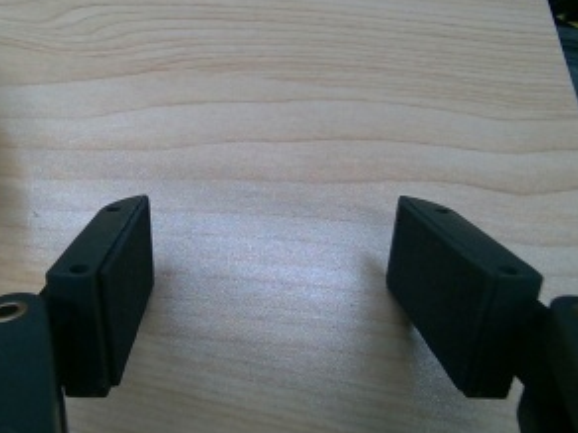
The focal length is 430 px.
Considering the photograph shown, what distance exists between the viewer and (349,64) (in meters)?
0.15

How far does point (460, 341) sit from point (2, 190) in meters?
0.12

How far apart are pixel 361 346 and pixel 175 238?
0.176 ft

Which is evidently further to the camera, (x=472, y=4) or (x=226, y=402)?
(x=472, y=4)

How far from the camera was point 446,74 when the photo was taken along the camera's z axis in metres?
0.15

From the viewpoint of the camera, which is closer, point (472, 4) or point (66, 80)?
point (66, 80)

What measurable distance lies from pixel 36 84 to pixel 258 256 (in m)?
0.09

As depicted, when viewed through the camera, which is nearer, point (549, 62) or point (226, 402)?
point (226, 402)

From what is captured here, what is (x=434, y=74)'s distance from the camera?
150mm

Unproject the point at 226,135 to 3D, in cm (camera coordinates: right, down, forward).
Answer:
(-1.9, -2.5, 12.9)

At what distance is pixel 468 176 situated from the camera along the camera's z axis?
13.1 centimetres

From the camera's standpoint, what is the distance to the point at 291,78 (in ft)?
0.47

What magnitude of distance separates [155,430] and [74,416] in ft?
0.06

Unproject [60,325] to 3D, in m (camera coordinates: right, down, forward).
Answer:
(-0.035, 0.017, 0.062)

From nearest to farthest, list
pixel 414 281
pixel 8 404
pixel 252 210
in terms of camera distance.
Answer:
pixel 8 404, pixel 414 281, pixel 252 210

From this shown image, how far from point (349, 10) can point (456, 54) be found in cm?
4.1

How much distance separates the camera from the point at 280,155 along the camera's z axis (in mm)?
128

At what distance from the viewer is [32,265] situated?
0.10 meters

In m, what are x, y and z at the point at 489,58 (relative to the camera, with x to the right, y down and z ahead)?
(0.069, -0.055, 0.157)

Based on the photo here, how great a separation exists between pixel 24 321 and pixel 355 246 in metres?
0.08

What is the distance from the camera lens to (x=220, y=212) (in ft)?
0.38

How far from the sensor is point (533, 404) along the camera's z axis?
6.8cm

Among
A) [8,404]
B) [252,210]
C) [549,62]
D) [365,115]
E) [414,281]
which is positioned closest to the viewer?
[8,404]
